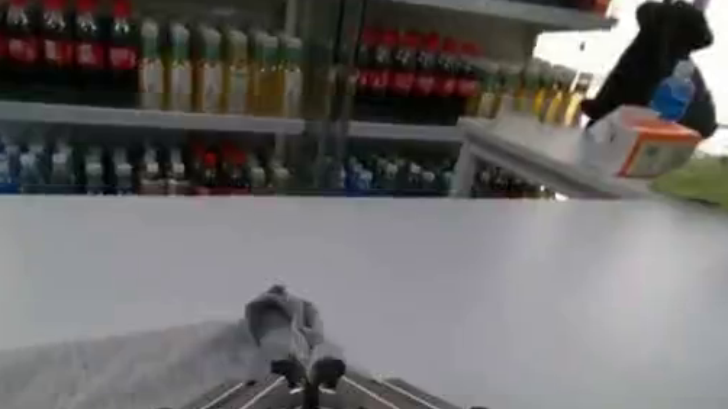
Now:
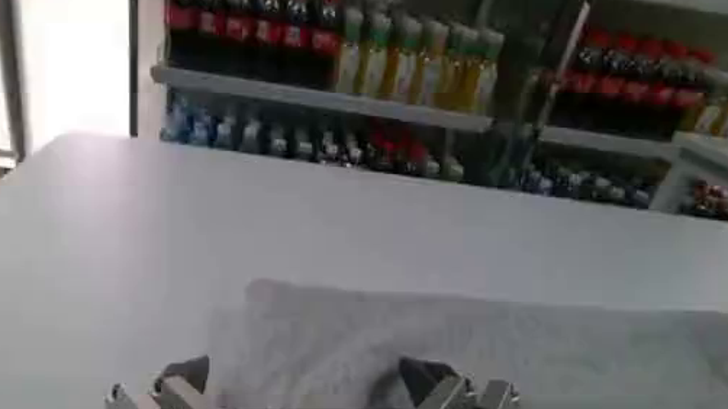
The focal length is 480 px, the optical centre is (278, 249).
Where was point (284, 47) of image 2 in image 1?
[80, 66]
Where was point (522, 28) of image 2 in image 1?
[314, 32]
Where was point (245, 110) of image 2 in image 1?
[55, 136]
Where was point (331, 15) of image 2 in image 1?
[124, 30]
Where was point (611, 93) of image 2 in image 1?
[404, 87]
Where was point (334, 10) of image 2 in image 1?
[127, 25]
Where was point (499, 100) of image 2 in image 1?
[309, 102]
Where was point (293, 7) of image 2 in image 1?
[81, 24]
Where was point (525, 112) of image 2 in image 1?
[332, 111]
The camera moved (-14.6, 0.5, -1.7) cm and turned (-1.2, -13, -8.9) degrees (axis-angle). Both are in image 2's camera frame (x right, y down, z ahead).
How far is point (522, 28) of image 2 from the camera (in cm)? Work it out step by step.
In image 1: (314, 32)
Lens distortion: small
Corrected for the turn = (314, 32) rotated by (1.2, 13, 8.9) degrees = (465, 25)
Disparity in x = 465 − 522 = -57 px
Pixels from centre = 465 − 278 = 187 px
Depth = (focal length × move right − pixels from centre × move ahead) ÷ disparity = (480 × (-14.6) − 187 × (-1.7)) ÷ (-57) = (-7008 − (-317.9)) ÷ (-57) = -6690.1 ÷ (-57) = 117.4 cm
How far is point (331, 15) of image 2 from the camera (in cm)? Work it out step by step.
In image 1: (124, 30)
Lens distortion: small
Corrected for the turn = (124, 30) rotated by (1.2, 13, 8.9) degrees = (271, 14)
Disparity in x = 271 − 331 = -60 px
Pixels from centre = 271 − 278 = -7 px
Depth = (focal length × move right − pixels from centre × move ahead) ÷ disparity = (480 × (-14.6) − (-7) × (-1.7)) ÷ (-60) = (-7008 − 11.9) ÷ (-60) = -7019.9 ÷ (-60) = 117.0 cm
